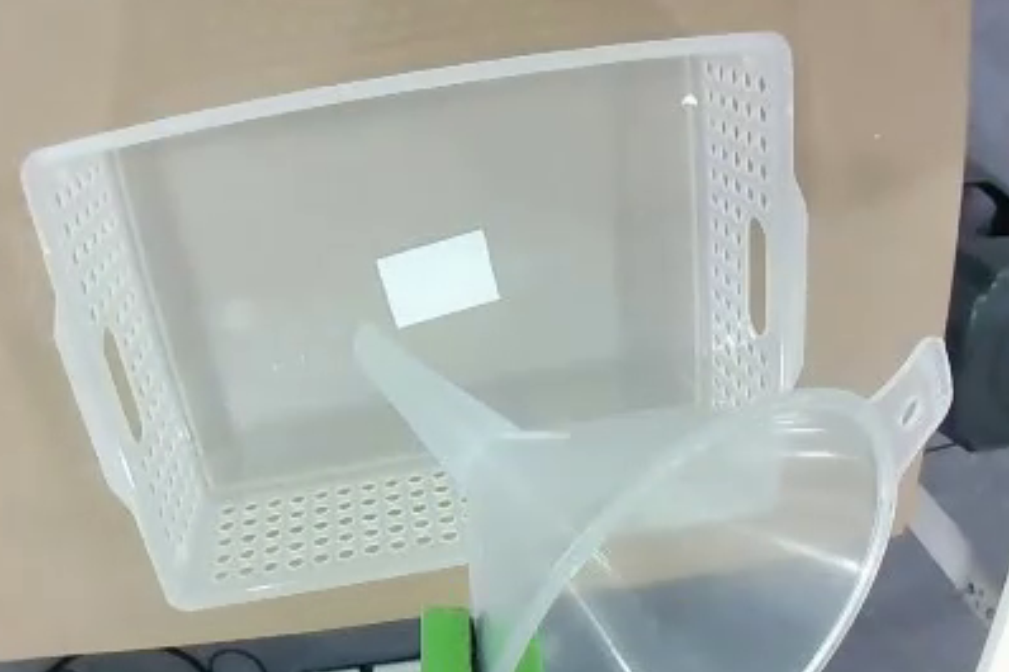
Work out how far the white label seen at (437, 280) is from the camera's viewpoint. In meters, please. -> The distance between the lens and the white label seen at (437, 280) is 0.417 m.
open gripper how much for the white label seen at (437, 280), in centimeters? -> To fit around the white label seen at (437, 280), the fingers should spread 3.5 cm.
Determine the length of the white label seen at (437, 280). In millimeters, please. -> The longest visible dimension of the white label seen at (437, 280) is 49 mm.
